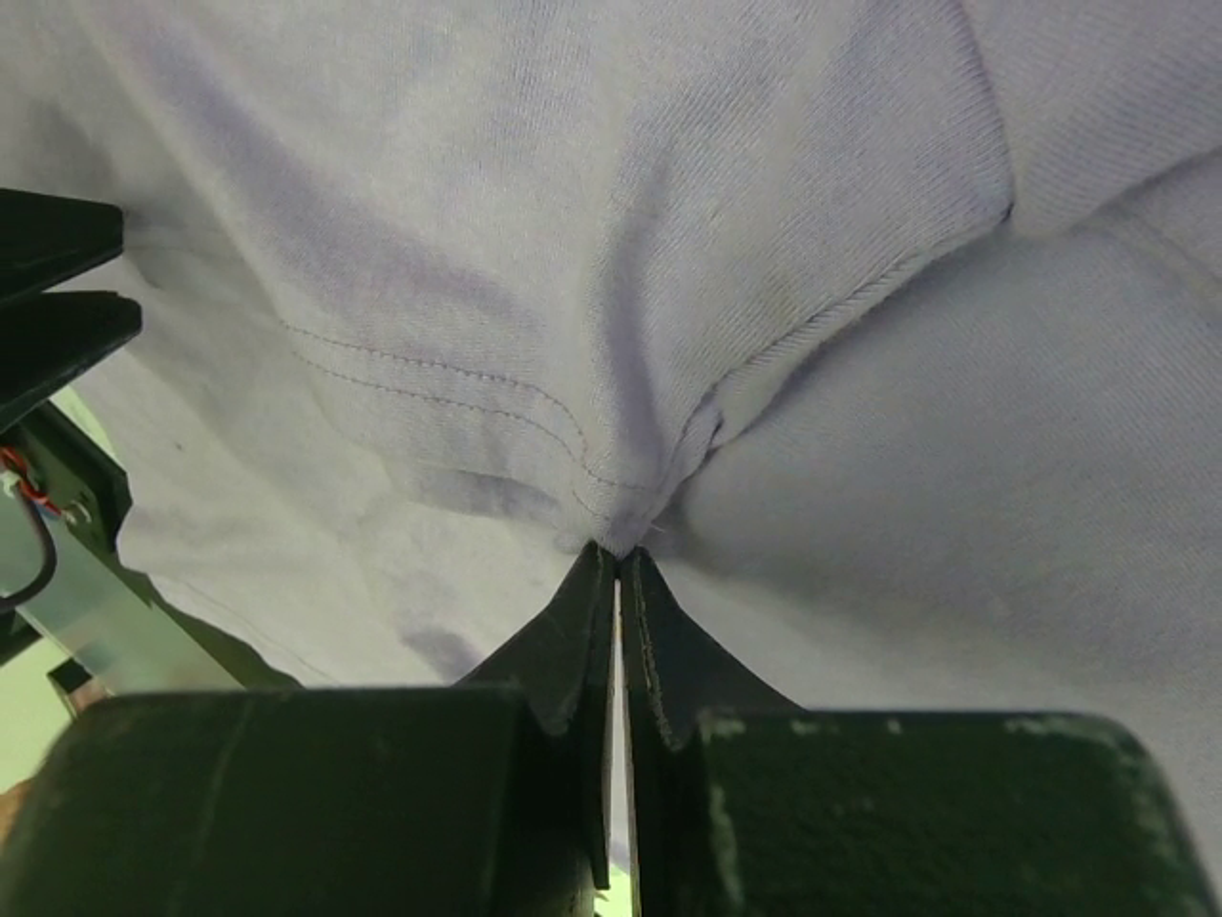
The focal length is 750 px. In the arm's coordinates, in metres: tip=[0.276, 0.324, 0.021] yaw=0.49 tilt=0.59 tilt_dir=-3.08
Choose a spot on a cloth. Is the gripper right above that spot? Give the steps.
Cloth: pixel (821, 300)
Where the gripper would land: (642, 534)
Offset right in the picture ≈ 0.032 m
Offset up in the picture ≈ 0.062 m
Picture right, in the arm's axes = (cos(yaw), sin(yaw)) = (cos(0.49), sin(0.49)) = (0.882, 0.471)
Picture up, in the arm's axes = (-sin(yaw), cos(yaw)) = (-0.471, 0.882)
Move = offset right × picture right + offset up × picture up = 0.032 × (0.882, 0.471) + 0.062 × (-0.471, 0.882) = (-0.001, 0.070) m
Target = tip + move = (0.276, 0.324) + (-0.001, 0.070) = (0.275, 0.394) m
Distance to move = √((-0.001)² + 0.070²) = 0.070 m
Lined up (within 0.02 m)? 0.070 ≥ 0.02, so no
